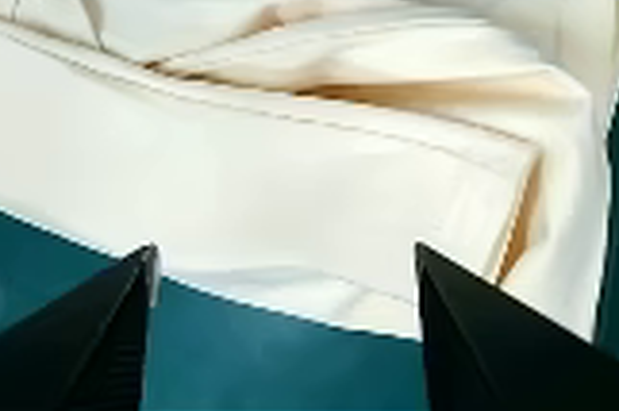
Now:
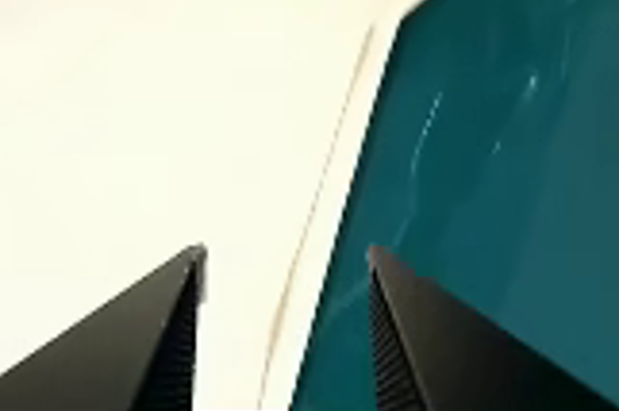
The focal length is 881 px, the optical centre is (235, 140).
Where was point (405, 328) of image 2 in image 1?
on the gripper
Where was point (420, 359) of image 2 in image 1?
on the gripper
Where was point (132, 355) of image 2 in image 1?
on the gripper
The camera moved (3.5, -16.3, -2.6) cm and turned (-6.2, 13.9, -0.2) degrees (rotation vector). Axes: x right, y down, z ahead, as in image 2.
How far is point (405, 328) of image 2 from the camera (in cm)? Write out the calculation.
Match in image 1: it moves with the camera, so can't triangulate
Depth by eye ≈ 14.2 cm
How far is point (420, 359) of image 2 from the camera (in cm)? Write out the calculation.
Match in image 1: it moves with the camera, so can't triangulate
Depth by eye ≈ 13.4 cm
